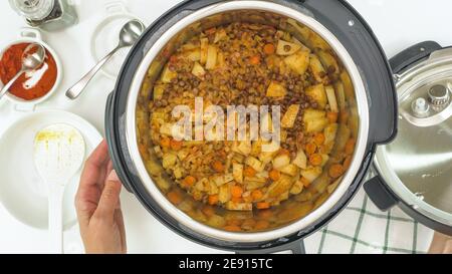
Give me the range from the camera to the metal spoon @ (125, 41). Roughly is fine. Around 88 cm
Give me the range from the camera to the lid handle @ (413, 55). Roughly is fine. Around 86 cm
